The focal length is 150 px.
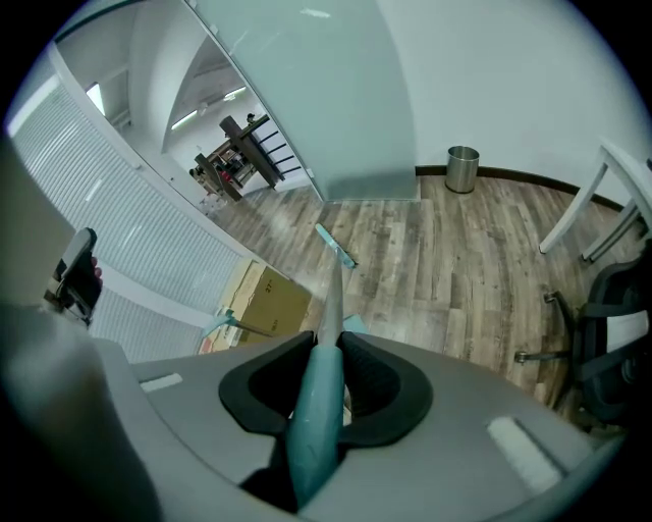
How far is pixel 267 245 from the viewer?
1.595 metres

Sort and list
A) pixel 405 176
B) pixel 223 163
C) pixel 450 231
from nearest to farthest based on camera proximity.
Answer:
pixel 450 231
pixel 405 176
pixel 223 163

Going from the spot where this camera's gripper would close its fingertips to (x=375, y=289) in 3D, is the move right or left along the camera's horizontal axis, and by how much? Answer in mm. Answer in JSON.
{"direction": "right", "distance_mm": 282}

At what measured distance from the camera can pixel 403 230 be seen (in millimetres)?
997

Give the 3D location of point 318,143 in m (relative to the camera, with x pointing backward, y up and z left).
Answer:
(-0.997, 0.858, 0.084)

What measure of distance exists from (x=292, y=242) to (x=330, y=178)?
0.674 m

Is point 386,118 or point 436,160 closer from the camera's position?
point 386,118

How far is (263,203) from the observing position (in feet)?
7.371

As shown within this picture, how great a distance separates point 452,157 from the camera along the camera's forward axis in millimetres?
790

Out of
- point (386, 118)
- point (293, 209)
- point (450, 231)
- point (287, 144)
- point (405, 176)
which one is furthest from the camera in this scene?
point (293, 209)

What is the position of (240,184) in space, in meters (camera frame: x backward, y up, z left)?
(-3.118, 1.725, 2.084)

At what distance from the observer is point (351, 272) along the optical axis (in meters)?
1.009

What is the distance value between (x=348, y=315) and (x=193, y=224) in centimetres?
98.1

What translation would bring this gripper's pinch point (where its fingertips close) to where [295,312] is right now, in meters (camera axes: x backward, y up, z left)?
(-0.804, -0.291, 0.202)

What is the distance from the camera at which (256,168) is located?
201.5cm

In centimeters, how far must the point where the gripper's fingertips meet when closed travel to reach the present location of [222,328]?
77.4

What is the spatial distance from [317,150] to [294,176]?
1.099 metres

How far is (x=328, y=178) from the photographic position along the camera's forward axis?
1.274 metres

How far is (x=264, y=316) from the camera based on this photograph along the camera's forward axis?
70.3 centimetres

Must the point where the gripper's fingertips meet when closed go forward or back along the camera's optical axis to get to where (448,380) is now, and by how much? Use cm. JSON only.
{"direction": "back", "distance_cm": 6.4}

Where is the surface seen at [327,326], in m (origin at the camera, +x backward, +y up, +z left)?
(-0.104, -0.050, 0.001)

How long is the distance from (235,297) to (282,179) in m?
2.048

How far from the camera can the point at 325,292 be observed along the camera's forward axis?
3.340 feet

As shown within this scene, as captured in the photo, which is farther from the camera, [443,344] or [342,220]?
[342,220]

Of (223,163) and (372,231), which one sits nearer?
(372,231)

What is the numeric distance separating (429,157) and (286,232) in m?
1.509

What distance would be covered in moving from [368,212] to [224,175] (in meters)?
3.480
